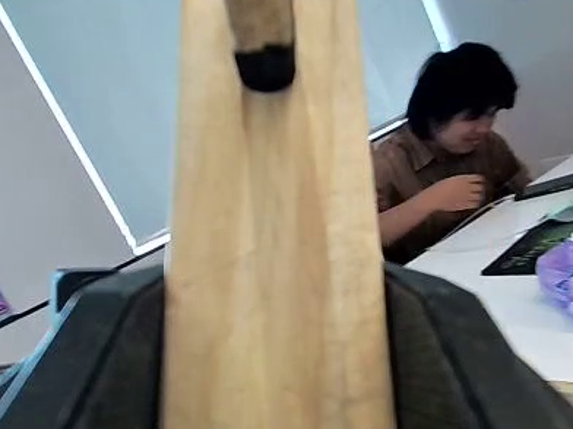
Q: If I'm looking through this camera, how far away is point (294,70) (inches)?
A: About 4 inches
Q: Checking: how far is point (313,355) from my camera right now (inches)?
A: About 3 inches
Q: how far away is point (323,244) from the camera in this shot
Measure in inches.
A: About 3 inches
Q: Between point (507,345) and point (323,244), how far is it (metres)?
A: About 0.03 metres
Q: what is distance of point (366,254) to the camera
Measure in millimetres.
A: About 82 millimetres
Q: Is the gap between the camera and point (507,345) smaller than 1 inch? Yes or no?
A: No
